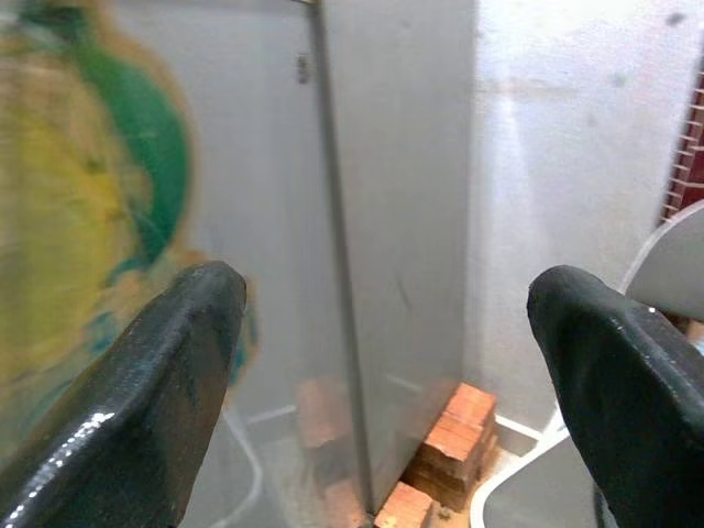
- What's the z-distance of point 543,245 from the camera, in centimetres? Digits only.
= 81.7
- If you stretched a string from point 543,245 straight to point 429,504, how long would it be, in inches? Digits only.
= 20.0
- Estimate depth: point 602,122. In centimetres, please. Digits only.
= 68.2
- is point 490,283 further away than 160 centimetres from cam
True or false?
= false
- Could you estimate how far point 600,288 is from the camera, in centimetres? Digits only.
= 8.4
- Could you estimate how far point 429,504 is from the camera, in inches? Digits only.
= 31.1
